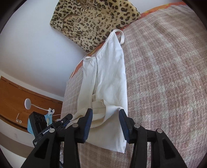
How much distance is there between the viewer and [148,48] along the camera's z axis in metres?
0.136

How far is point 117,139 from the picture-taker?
0.383ft

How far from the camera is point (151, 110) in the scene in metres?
0.104

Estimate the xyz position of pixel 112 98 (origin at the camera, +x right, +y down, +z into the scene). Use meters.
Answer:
(0.017, 0.018, 0.164)

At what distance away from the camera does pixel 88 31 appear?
309mm

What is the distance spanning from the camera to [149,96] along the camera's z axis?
0.114 m

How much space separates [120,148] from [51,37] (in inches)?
26.51

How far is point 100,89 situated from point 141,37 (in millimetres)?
179

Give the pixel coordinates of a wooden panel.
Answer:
(14,97)

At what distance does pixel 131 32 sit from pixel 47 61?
2.520 feet

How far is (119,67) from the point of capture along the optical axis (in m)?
0.178

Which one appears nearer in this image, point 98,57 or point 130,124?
point 130,124

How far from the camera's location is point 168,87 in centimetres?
9.4

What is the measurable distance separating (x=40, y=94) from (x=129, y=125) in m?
1.879

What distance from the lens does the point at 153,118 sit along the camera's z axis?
0.319ft

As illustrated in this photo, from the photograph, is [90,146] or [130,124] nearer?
[130,124]

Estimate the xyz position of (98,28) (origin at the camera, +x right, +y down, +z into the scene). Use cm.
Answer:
(-2.6, -28.1, 28.6)
